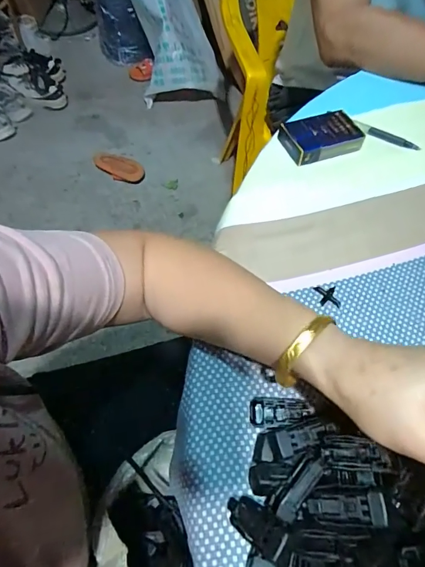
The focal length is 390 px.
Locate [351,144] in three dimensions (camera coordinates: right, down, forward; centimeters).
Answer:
(16.8, -16.8, 45.4)

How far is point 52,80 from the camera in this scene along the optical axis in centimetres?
183.4

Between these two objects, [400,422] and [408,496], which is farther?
[408,496]

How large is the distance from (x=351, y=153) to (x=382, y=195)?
0.070m

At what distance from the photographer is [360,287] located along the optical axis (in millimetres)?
377

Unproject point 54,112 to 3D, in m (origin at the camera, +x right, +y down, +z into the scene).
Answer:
(-0.753, -0.821, 1.793)

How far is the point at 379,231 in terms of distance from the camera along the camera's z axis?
0.407 m

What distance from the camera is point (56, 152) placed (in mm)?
1729

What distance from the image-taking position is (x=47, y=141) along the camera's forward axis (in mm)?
1768

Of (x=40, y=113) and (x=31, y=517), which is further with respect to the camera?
(x=40, y=113)

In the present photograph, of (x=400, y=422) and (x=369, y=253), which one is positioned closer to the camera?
(x=400, y=422)

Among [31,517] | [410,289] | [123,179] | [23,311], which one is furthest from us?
[123,179]

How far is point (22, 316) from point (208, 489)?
0.584 ft

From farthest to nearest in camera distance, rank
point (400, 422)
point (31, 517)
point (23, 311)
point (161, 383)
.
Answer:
point (161, 383), point (31, 517), point (23, 311), point (400, 422)

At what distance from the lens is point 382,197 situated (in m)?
0.431

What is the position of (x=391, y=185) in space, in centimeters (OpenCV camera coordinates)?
(20.7, -11.4, 44.0)

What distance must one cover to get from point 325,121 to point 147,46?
1780mm

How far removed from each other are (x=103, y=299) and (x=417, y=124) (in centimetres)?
46.2

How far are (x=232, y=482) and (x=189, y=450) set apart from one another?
1.50 inches

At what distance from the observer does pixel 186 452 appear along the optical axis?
0.308 m

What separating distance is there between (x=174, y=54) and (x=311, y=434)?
1.729 m

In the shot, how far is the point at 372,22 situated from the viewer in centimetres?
54.1

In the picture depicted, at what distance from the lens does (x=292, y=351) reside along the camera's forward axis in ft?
0.784
